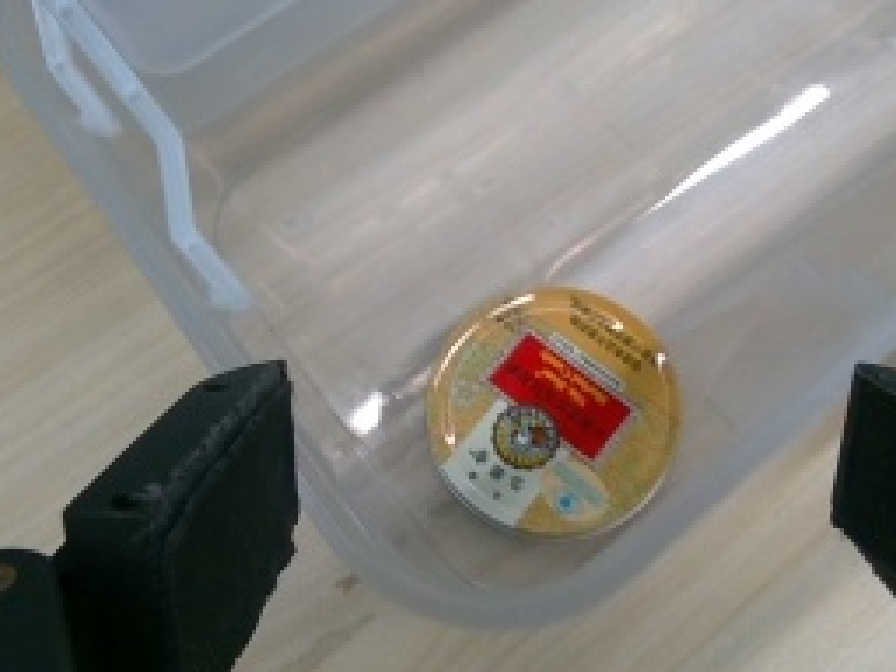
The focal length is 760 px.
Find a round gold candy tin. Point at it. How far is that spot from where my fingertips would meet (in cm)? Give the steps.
Where the fingertips would meet: pixel (565, 411), depth ≈ 11.4 cm
Round gold candy tin: pixel (554, 397), depth ≈ 21.1 cm
Forward = object depth − fingertip depth = 21.1 − 11.4 = 9.7 cm
Right of the fingertips ≈ 0.5 cm
Down from the fingertips ≈ 0.3 cm
Total distance = √(forward² + right² + down²) = √(9.7² + 0.5² + 0.3²) = 9.7 cm
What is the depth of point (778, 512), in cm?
22.1
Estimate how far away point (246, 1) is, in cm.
28.9
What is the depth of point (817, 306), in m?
0.240
